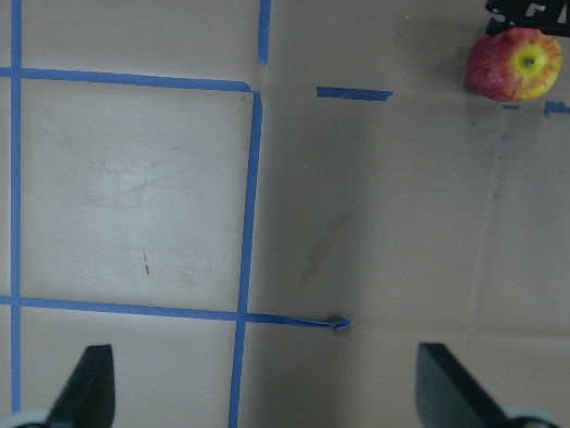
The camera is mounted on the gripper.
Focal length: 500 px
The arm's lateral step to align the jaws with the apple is 22.8cm to the right.
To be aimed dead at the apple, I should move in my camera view up.
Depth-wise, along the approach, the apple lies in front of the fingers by 27.4cm.
